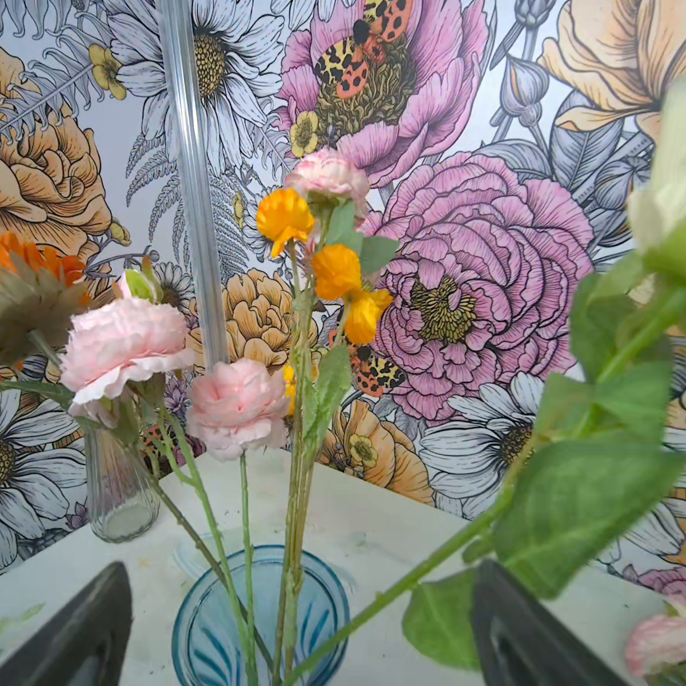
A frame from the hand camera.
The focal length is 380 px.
(1) Someone faces the lens and wants the pink carnation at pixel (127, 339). Starting from the pink flower at pixel (241, 403), which way should they reach, their left or right?
Solution: Right.
(2) Applying a synthetic depth-of-field filter focused right near the lens, which would lose less detail, the pink carnation or the vase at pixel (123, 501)?
Solution: The pink carnation.
(3) If the picture were rotated 90 degrees clockwise, would the pink flower at pixel (241, 403) appear below or above the pink carnation?
Solution: Below.
(4) Is `depth(the pink carnation) - depth(the vase)` positive or negative?
Solution: Negative.
